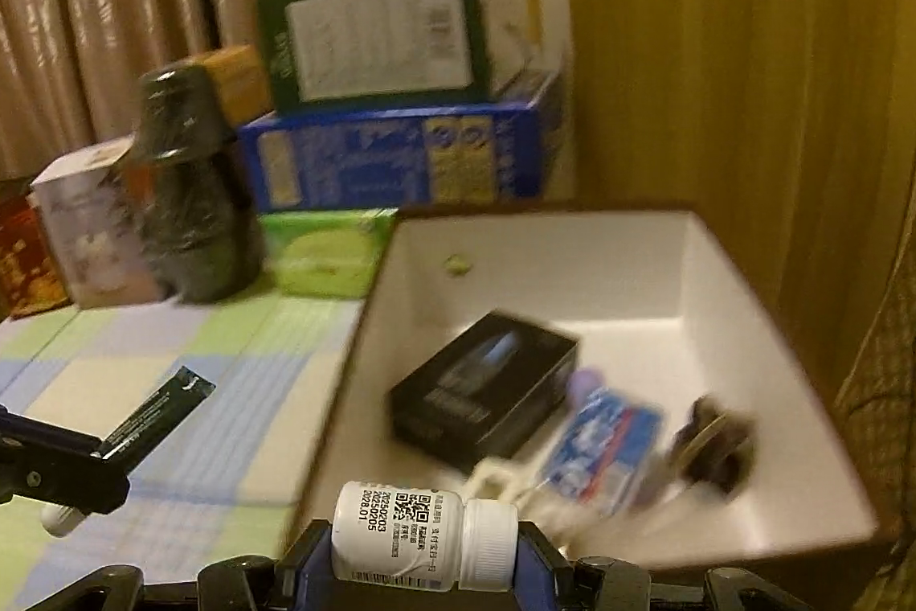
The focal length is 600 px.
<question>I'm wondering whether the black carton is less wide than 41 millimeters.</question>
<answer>No.</answer>
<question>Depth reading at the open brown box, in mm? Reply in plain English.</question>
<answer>The depth is 420 millimeters.</answer>
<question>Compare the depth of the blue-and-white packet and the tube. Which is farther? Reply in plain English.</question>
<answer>The more distant is the blue-and-white packet.</answer>
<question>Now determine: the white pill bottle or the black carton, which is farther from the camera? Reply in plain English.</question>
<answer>The black carton is further away.</answer>
